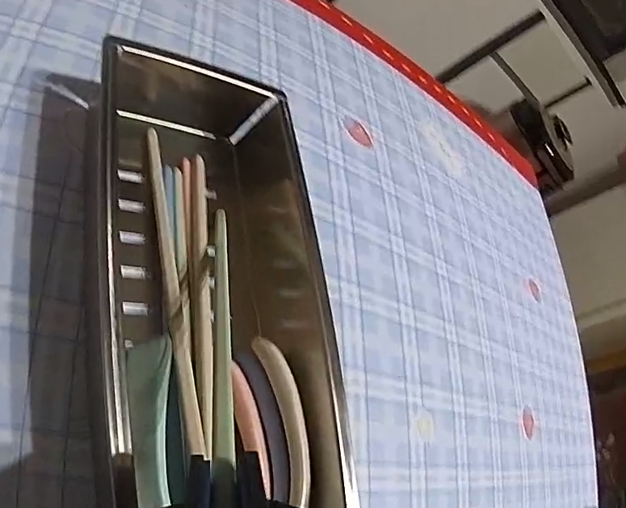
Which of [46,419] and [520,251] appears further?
[520,251]

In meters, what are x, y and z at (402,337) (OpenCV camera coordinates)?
(0.055, 0.049, 0.298)

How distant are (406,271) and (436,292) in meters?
0.033

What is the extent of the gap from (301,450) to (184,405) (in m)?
0.048

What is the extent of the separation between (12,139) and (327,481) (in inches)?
7.55

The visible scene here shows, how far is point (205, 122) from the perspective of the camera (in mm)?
249

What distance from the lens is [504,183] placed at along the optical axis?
1.822 ft

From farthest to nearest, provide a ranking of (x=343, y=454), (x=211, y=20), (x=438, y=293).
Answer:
(x=438, y=293) > (x=211, y=20) > (x=343, y=454)

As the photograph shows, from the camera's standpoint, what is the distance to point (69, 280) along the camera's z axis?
0.173m

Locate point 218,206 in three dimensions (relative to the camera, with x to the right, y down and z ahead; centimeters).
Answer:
(-4.5, -2.4, 23.9)

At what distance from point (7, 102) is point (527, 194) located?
0.589m

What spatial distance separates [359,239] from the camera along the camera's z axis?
306 mm

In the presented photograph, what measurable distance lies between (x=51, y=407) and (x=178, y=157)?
13.5cm

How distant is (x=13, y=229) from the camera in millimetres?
165

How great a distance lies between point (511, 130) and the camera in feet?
4.053

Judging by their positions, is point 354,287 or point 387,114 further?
point 387,114

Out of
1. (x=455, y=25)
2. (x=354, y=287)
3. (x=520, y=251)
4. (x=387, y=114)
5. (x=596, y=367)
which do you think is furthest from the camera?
(x=596, y=367)

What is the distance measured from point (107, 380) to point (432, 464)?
213 millimetres

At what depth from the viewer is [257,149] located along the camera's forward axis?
9.84 inches

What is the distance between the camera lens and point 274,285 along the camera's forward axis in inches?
8.74

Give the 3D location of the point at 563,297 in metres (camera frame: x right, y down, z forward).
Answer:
(0.312, 0.039, 0.561)

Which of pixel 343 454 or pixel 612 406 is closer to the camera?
pixel 343 454

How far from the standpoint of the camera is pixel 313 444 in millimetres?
185
